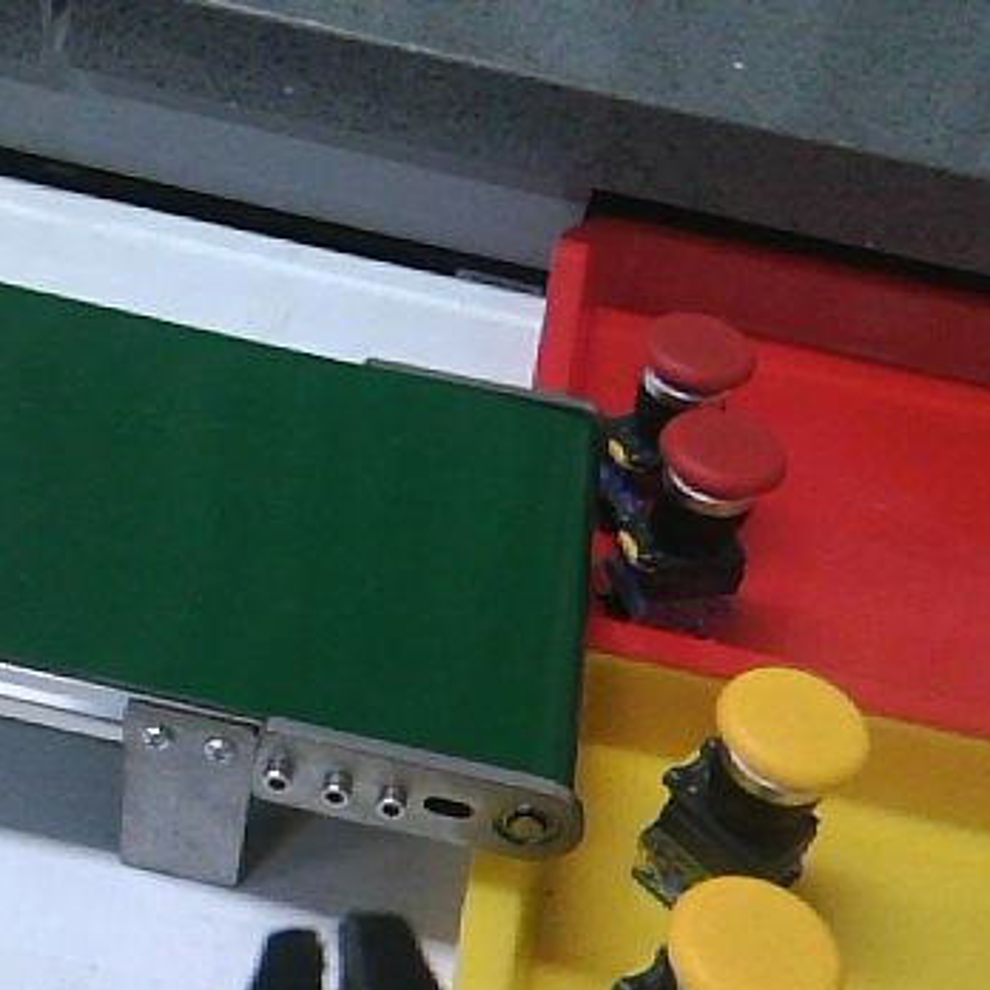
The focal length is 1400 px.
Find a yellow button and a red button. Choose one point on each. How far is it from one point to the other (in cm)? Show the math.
Yellow button: pixel (752, 954), depth: about 30.1 cm
Red button: pixel (701, 354), depth: about 45.4 cm
Offset across the image: about 16.3 cm
Depth offset = 45.4 - 30.1 = 15.3 cm
Straight-line distance = sqrt(offset across the image^2 + depth offset^2) = sqrt(16.3^2 + 15.3^2) = 22.4 cm
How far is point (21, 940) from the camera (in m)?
0.368
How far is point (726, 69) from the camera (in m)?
0.557
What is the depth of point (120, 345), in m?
0.428
